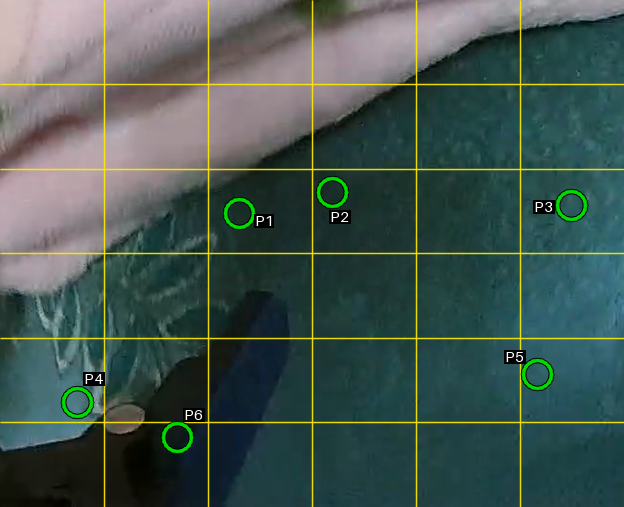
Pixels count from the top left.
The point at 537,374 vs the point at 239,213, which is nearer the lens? the point at 537,374
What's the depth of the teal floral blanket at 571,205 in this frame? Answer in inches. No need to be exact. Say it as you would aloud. four inches
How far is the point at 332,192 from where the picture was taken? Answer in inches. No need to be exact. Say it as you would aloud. four inches
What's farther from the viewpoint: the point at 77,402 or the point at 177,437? the point at 77,402
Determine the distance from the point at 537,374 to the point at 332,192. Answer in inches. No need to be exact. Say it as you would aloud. two inches
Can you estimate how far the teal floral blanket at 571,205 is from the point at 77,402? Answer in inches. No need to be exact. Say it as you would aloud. four inches
